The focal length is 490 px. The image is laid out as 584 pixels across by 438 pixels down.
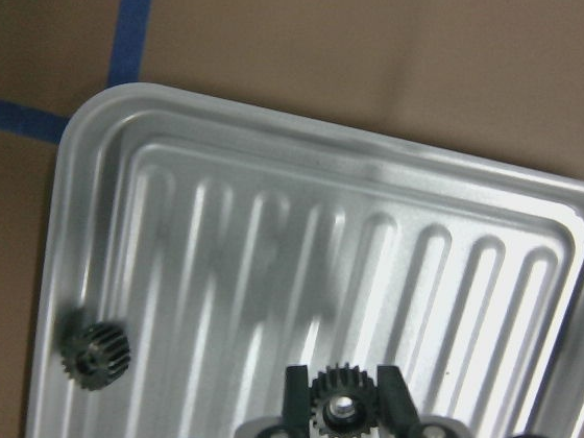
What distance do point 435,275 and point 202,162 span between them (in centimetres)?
9.4

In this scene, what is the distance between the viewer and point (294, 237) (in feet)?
0.57

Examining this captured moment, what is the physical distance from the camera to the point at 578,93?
16.6 cm

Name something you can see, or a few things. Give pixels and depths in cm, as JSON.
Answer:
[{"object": "silvery ribbed tray", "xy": [388, 234], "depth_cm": 17.5}, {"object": "small dark bearing gear", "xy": [339, 405], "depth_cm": 14.0}]

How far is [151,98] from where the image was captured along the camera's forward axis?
160 millimetres

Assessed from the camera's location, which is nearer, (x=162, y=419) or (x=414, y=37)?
(x=414, y=37)

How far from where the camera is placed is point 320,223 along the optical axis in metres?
0.17

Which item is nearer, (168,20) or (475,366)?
(168,20)

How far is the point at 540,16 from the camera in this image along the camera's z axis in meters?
0.16

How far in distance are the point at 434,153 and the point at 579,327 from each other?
91 mm

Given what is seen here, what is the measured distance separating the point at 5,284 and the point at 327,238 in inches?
4.73

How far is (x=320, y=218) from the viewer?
0.571ft

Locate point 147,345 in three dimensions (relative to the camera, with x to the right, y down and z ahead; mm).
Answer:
(-54, 48, 184)

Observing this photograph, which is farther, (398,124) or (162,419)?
(162,419)

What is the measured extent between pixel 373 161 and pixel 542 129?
2.41 inches

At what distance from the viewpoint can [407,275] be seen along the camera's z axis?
178 millimetres

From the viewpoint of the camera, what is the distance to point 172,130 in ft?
0.55

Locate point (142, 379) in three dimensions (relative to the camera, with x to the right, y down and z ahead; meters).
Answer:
(-0.057, 0.061, 0.187)
